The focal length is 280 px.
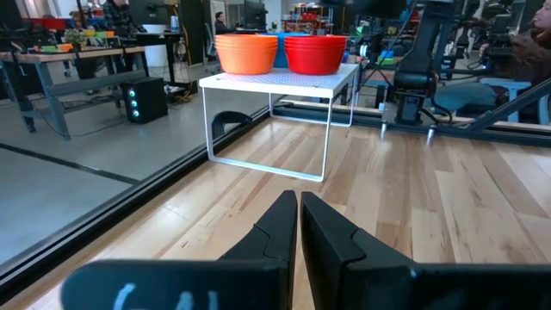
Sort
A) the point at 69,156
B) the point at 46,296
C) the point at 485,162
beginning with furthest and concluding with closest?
the point at 69,156
the point at 485,162
the point at 46,296

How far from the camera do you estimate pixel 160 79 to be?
10.052 ft

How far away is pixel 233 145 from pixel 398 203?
33.6 centimetres

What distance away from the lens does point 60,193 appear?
185.1 cm

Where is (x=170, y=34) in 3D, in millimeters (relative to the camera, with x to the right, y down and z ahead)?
(-1305, -1502, 3372)

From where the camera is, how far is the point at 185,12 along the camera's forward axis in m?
3.48

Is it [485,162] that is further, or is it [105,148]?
[105,148]

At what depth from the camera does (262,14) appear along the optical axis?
373.1cm

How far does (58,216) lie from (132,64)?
7.278 ft

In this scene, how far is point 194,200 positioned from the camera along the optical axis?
40.7 centimetres

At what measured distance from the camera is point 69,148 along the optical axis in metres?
2.48

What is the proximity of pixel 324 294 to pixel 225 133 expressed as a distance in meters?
0.56

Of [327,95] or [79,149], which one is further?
[79,149]

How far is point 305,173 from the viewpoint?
48.2cm

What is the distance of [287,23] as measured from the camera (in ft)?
11.92

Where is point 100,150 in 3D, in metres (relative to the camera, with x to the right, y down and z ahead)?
(-1.562, -0.072, 2.444)

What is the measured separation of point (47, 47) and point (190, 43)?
159.4cm
